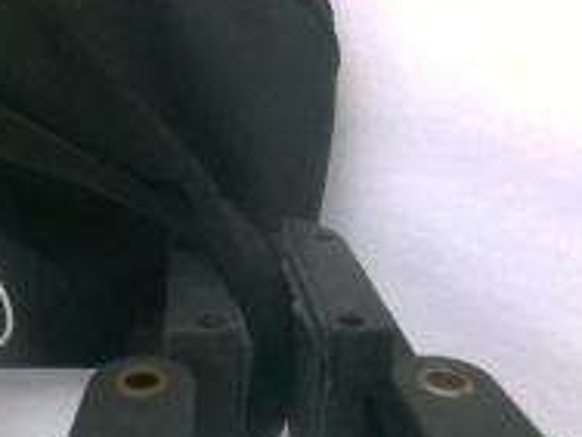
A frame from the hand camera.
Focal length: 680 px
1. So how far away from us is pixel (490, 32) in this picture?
0.188 m.
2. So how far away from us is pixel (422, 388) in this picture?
0.070 m.
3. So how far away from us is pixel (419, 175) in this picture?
0.162 m.
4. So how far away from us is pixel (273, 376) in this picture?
0.088 m.
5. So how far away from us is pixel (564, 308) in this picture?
0.146 m.
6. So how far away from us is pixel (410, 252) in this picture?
0.151 m.
